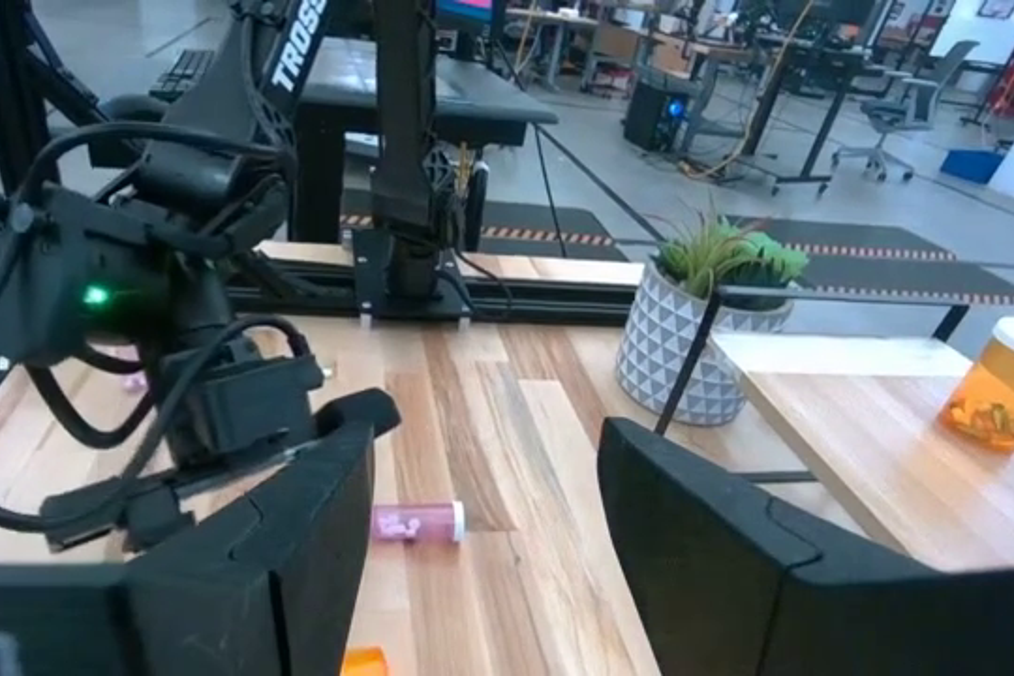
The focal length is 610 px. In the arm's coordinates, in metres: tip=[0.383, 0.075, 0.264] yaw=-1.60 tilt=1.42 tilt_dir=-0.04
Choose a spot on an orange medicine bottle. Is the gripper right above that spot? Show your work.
Orange medicine bottle: pixel (981, 414)
Going straight down, the gripper lands: below the image
Offset right in the image ≈ 0.311 m
Offset up in the image ≈ 0.199 m
Image right, in the arm's axes = (cos(yaw), sin(yaw)) = (cos(-1.60), sin(-1.60)) = (-0.029, -1.000)
Image up, in the arm's axes = (-sin(yaw), cos(yaw)) = (1.000, -0.029)
Move = offset right × image right + offset up × image up = 0.311 × (-0.029, -1.000) + 0.199 × (1.000, -0.029) = (0.190, -0.317) m
New position = tip + move = (0.383, 0.075) + (0.190, -0.317) = (0.573, -0.242) m
Distance to move = √(0.190² + (-0.317)²) = 0.370 m
Lined up (within 0.02 m)? 0.370 ≥ 0.02, so no
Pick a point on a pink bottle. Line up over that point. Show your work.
Pink bottle: pixel (400, 522)
Going straight down, the gripper lands: below the image
Offset right in the image ≈ -0.015 m
Offset up in the image ≈ 0.221 m
Image right, in the arm's axes = (cos(yaw), sin(yaw)) = (cos(-1.60), sin(-1.60)) = (-0.029, -1.000)
Image up, in the arm's axes = (-sin(yaw), cos(yaw)) = (1.000, -0.029)
Move = offset right × image right + offset up × image up = -0.015 × (-0.029, -1.000) + 0.221 × (1.000, -0.029) = (0.221, 0.009) m
New position = tip + move = (0.383, 0.075) + (0.221, 0.009) = (0.604, 0.084) m
Distance to move = √(0.221² + 0.009²) = 0.221 m
Already lined up (within 0.02 m)? 0.221 ≥ 0.02, so no
